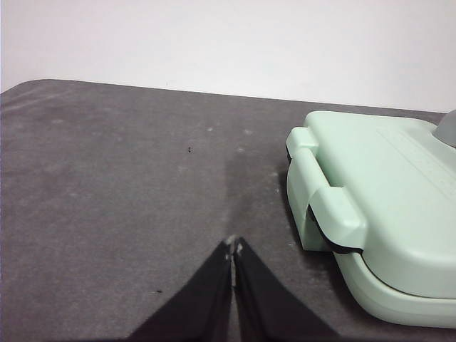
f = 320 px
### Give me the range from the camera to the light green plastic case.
around 251 millimetres

